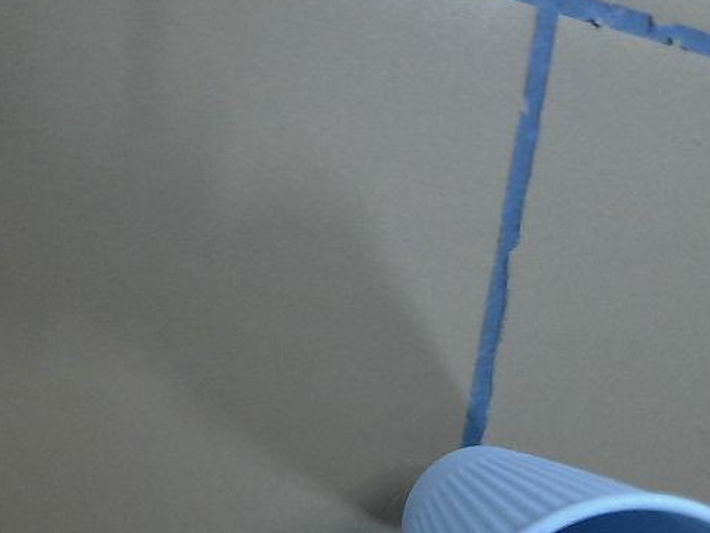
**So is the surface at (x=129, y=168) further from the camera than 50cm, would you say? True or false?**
false

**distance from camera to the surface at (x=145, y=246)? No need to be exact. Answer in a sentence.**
The camera is 24cm from the surface at (x=145, y=246).

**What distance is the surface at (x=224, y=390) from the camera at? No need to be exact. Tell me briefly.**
24cm or so.

